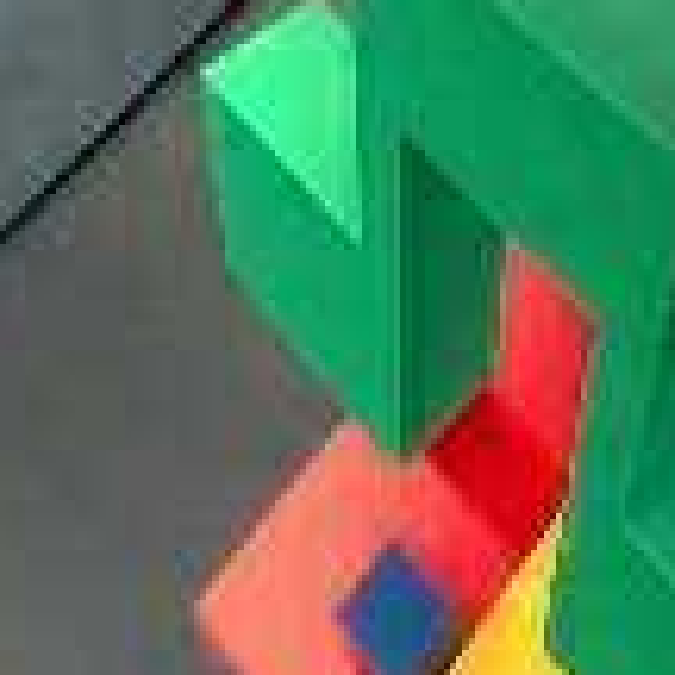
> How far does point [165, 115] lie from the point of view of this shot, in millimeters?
562 millimeters
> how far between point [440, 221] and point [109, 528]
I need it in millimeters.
332 millimeters
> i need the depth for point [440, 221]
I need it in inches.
7.2 inches
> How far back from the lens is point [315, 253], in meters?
0.205 meters
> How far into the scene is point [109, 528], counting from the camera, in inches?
18.9 inches
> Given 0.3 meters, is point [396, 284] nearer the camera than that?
yep
